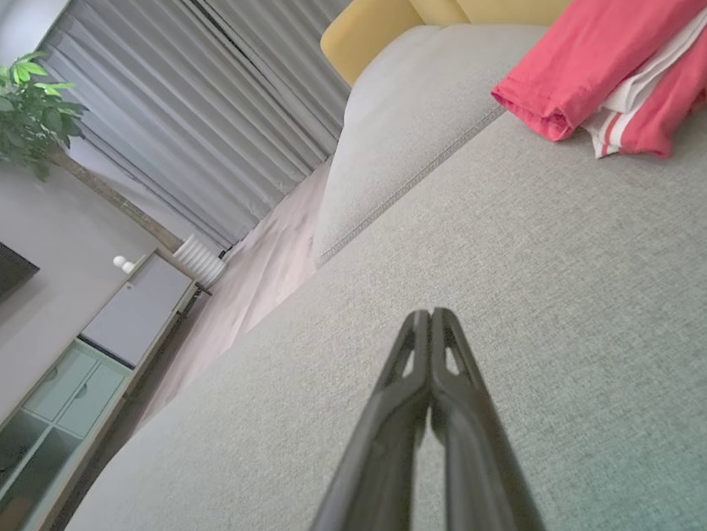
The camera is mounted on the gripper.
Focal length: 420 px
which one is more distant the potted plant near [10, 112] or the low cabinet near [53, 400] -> the potted plant
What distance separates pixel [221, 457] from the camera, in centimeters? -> 32.3 cm
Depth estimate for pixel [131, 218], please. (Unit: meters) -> 3.452 m
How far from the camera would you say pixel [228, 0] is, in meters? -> 3.292 m
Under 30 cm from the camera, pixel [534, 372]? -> yes
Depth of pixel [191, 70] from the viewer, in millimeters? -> 3553 mm
